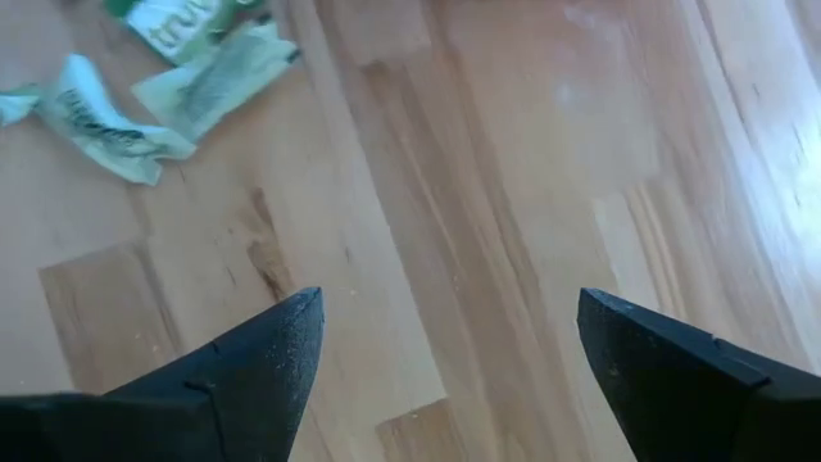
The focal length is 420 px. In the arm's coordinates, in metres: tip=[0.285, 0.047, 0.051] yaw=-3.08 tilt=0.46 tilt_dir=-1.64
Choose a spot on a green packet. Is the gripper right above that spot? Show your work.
Green packet: pixel (189, 95)
Where the gripper would land: (432, 292)
Offset right in the image: about -0.098 m
Offset up in the image: about 0.079 m
Image right, in the arm's axes = (cos(yaw), sin(yaw)) = (cos(-3.08), sin(-3.08)) = (-0.998, -0.062)
Image up, in the arm's axes = (-sin(yaw), cos(yaw)) = (0.062, -0.998)
Move = offset right * image right + offset up * image up = -0.098 * (-0.998, -0.062) + 0.079 * (0.062, -0.998) = (0.103, -0.073) m
Target = tip + move = (0.285, 0.047) + (0.103, -0.073) = (0.388, -0.026) m
Distance to move = sqrt(0.103^2 + (-0.073)^2) = 0.126 m
Lined up (within 0.02 m)? 0.126 >= 0.02, so no
